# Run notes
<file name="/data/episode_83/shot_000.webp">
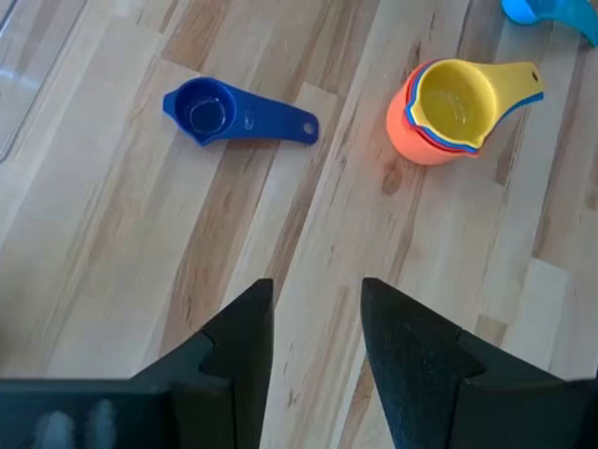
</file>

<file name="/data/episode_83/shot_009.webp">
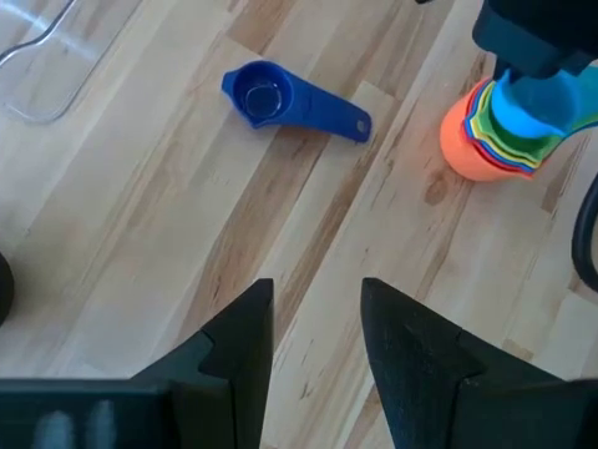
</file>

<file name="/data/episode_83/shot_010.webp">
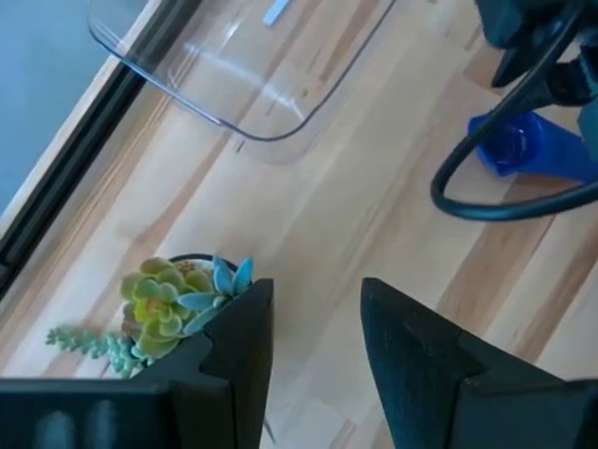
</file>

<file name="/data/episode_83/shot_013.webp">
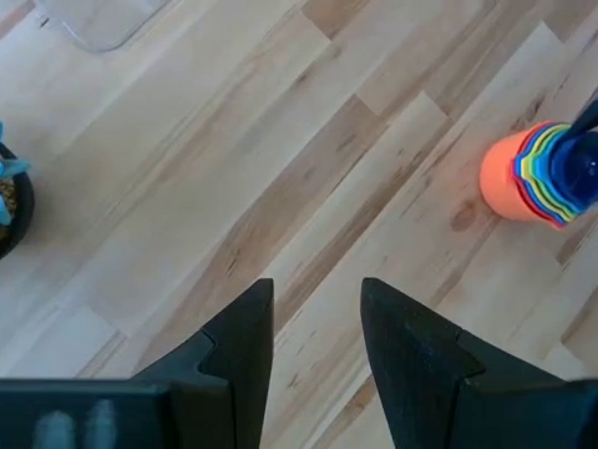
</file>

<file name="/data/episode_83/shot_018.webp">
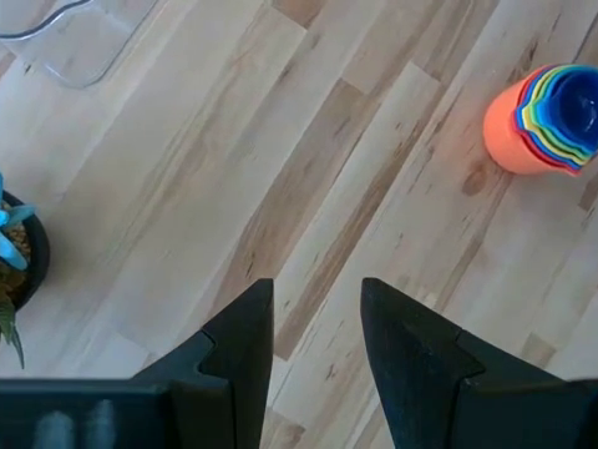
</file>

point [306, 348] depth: 33.8 centimeters.
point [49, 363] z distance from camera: 30.4 centimeters.
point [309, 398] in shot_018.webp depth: 33.6 centimeters.
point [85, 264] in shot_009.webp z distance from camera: 31.8 centimeters.
